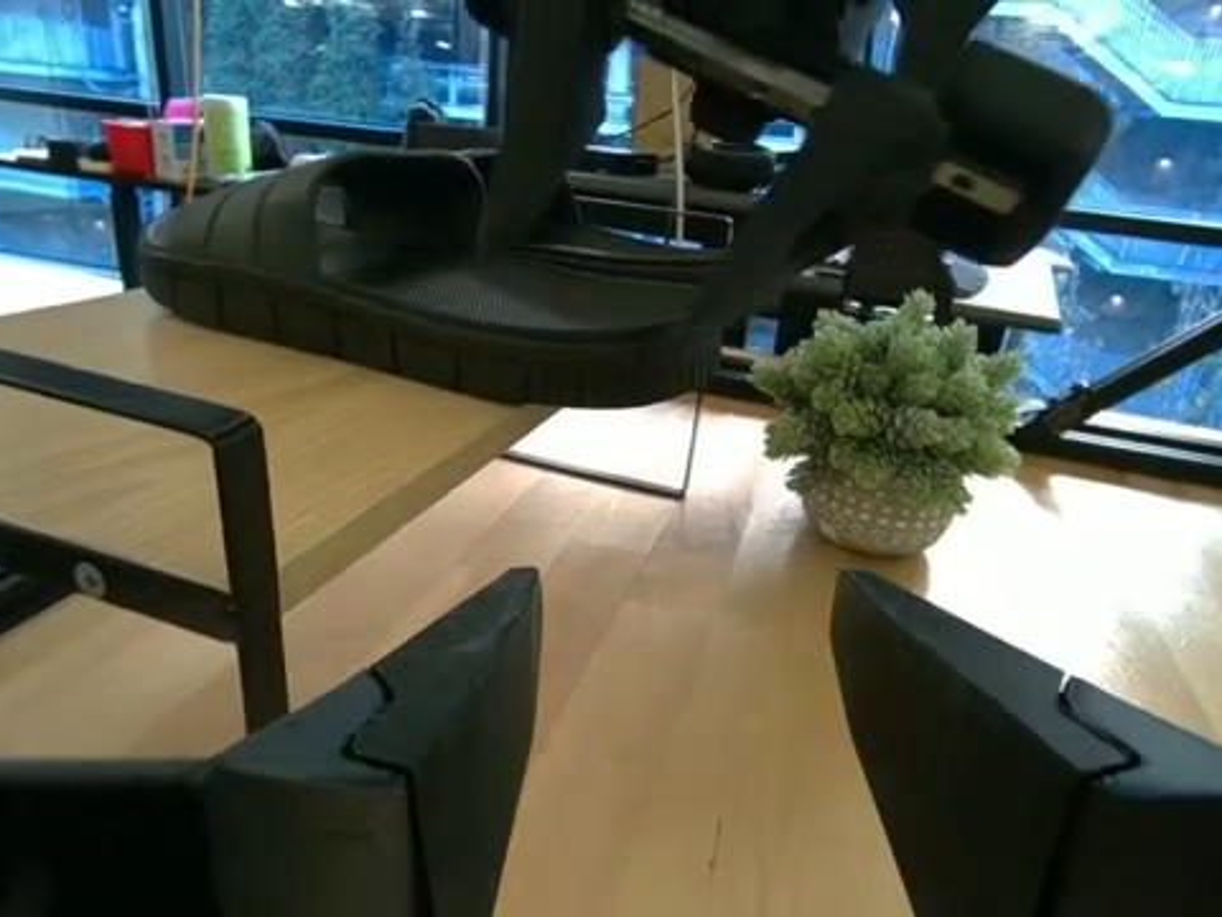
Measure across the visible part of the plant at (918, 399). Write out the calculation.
Physical size: about 14.2 cm
Opposite edges: (763, 391), (1018, 405)
Apparent size = sqrt((1018 - 763)^2 + (405 - 391)^2) = 255 px
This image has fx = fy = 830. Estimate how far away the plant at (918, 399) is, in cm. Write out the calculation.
Distance = focal length * physical size / apparent size = 830 * 14.2 / 255 = 46.2 cm
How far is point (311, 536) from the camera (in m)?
0.171
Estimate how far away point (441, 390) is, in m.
0.252
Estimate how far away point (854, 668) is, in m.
0.097
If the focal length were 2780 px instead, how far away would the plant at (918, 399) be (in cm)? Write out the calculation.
Distance = focal length * physical size / apparent size = 2780 * 14.2 / 255 = 154.8 cm
